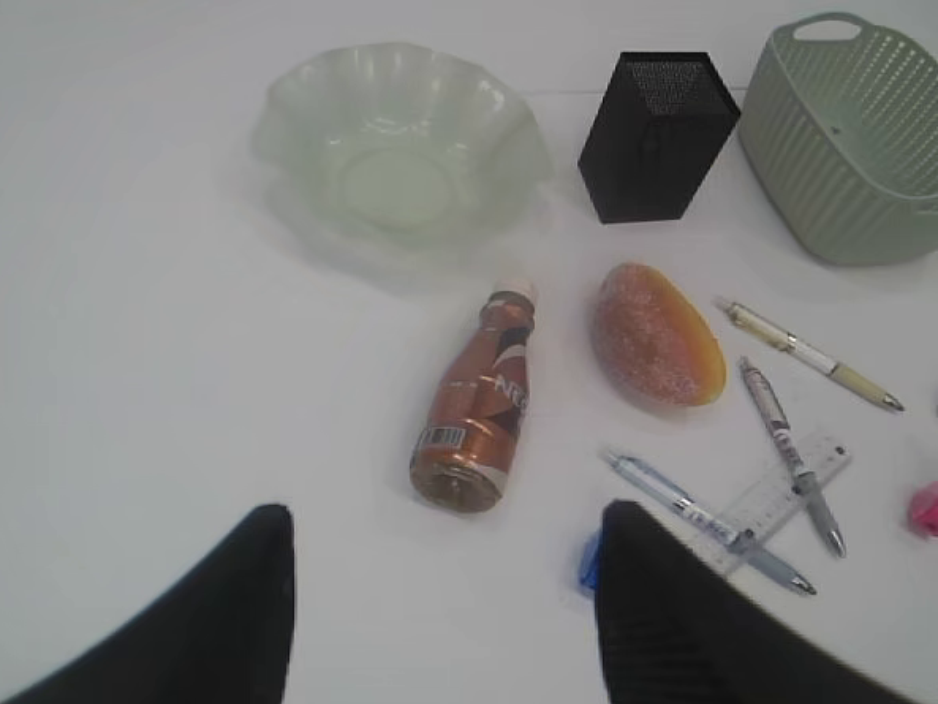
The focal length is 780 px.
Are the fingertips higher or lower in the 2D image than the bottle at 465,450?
Lower.
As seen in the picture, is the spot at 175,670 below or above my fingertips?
Below.
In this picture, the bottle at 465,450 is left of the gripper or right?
Right.
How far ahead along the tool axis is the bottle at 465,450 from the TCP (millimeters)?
Approximately 283 millimeters.
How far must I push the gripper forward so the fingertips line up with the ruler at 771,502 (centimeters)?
Approximately 32.9 centimeters.
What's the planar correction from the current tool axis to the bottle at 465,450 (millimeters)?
14 millimeters right, 132 millimeters down.
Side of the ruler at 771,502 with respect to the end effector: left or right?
Right.
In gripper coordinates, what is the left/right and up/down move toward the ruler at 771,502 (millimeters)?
209 millimeters right, 192 millimeters down.
